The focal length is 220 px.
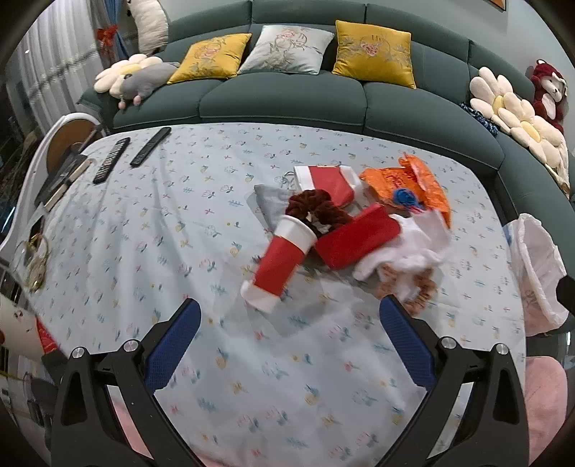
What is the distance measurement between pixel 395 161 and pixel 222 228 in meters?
0.345

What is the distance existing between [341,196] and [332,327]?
0.168 meters

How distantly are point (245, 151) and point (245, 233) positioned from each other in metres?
0.198

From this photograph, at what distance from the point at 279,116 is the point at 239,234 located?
2.205 feet

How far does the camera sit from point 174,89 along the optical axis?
2.866ft

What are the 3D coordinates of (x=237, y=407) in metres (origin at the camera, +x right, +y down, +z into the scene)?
(-0.051, 0.174, 0.167)

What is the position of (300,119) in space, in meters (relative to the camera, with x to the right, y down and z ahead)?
(0.047, -0.441, 0.774)

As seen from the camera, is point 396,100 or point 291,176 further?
point 396,100

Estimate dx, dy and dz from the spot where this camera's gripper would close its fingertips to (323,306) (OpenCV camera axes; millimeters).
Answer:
(39, 46, 103)

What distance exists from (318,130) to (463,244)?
375 millimetres

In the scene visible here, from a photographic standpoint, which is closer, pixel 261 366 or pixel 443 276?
pixel 261 366

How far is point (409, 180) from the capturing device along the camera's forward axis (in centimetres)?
31.9

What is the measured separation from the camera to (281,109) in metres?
0.764

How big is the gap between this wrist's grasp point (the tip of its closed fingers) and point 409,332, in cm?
7.5

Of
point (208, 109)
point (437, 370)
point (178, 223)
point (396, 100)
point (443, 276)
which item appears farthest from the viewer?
point (208, 109)

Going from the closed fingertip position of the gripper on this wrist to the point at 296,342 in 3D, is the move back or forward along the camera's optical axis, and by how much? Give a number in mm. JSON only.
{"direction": "forward", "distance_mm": 80}

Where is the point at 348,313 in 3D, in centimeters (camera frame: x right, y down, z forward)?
(6.6, 8.8, 22.7)

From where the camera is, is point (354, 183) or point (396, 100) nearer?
point (354, 183)

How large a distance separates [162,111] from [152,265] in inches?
37.82

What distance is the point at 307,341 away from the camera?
0.211 m

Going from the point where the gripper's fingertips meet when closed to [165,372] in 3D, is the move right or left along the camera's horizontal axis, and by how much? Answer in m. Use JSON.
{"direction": "left", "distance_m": 0.051}

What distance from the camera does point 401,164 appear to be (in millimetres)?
338

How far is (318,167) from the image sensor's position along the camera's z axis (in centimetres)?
31.7

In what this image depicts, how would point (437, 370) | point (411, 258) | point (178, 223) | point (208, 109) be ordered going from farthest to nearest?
1. point (208, 109)
2. point (178, 223)
3. point (411, 258)
4. point (437, 370)

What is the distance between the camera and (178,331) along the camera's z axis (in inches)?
3.36

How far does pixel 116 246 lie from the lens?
28.1 cm

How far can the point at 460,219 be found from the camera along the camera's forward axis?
0.988 ft
